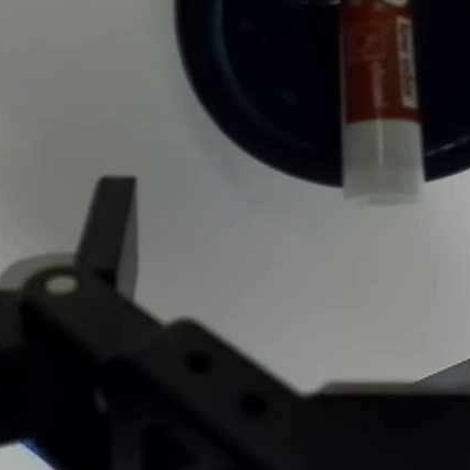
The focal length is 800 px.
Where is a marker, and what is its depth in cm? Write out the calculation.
Position in the image: (383, 139)
Opposite edges: (341, 14), (412, 13)
Span in pixels = sqrt((412 - 341)**2 + (14 - 13)**2) = 71 px
Physical span ~ 1.6 cm
Distance from the camera = focal length * physical span / span in pixels = 800 * 1.6 / 71 = 18.0 cm
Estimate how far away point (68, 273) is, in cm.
11.9
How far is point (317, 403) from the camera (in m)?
0.085
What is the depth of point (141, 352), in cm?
9.3
